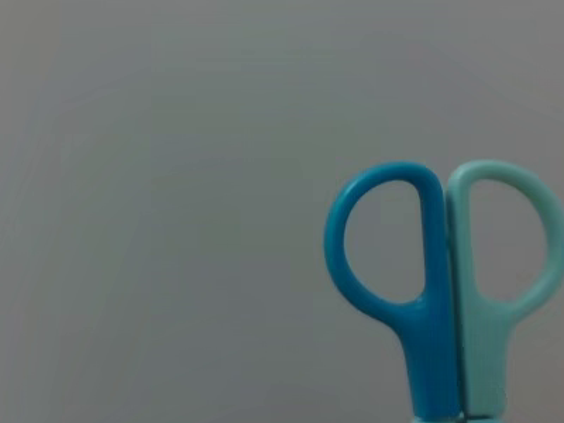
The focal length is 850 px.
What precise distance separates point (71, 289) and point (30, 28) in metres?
0.114

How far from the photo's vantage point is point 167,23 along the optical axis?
0.329m

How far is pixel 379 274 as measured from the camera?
11.85 inches

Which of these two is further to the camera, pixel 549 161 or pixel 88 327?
pixel 88 327

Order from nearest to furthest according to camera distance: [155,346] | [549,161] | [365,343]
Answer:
[549,161]
[365,343]
[155,346]

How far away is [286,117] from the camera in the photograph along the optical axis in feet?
1.013

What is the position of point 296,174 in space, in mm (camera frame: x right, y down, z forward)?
(5, -14, 310)

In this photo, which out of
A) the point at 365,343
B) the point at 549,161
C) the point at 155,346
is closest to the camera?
the point at 549,161

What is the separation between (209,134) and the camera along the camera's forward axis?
32.6cm

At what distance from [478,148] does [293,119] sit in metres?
0.067

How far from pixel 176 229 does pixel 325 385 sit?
0.276 feet

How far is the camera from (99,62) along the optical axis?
34.7cm

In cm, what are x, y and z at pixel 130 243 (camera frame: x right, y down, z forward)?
(-6.2, 1.3, 35.0)

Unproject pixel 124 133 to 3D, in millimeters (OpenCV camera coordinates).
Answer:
(-64, -32, 345)

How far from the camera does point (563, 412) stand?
0.275 meters

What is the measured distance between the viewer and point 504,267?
0.948 ft

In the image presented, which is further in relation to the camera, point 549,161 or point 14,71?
point 14,71

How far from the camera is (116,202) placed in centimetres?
35.1

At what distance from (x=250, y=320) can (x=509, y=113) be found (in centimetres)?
12.3

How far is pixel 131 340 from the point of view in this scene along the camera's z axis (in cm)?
35.5

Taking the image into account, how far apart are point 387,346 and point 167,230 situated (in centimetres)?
10.0

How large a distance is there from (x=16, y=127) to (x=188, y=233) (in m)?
0.100
